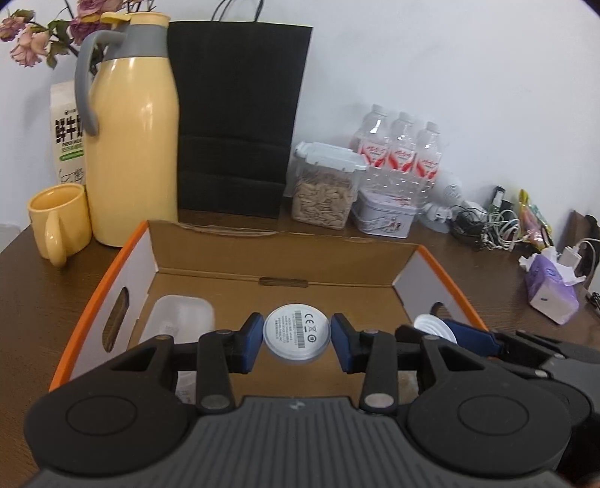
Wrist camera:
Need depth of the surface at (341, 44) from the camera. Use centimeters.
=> Around 42.9 cm.
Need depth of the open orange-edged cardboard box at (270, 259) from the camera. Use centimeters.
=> Around 31.9 cm.
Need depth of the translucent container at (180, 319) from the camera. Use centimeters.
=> Around 15.8 cm.
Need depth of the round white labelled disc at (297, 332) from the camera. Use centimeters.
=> Around 13.9 cm.
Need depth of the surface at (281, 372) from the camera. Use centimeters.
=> Around 23.3 cm.
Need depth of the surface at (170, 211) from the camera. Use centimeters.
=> Around 37.4 cm.
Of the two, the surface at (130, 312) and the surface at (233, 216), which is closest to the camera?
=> The surface at (130, 312) is closer.
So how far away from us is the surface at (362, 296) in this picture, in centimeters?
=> 33.8 cm from the camera.
